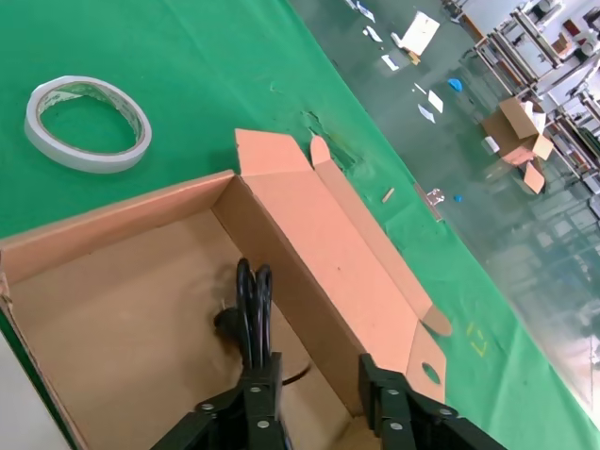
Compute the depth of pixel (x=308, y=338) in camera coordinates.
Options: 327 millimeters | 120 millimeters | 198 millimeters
327 millimeters
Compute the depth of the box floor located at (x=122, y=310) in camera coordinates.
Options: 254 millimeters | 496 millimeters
254 millimeters
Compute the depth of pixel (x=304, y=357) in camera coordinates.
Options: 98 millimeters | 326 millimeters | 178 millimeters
326 millimeters
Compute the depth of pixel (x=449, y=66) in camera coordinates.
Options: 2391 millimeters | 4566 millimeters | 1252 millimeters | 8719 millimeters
4566 millimeters
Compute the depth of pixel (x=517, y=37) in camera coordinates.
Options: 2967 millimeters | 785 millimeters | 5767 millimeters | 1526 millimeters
5767 millimeters
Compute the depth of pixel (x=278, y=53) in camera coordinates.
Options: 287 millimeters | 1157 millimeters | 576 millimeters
576 millimeters
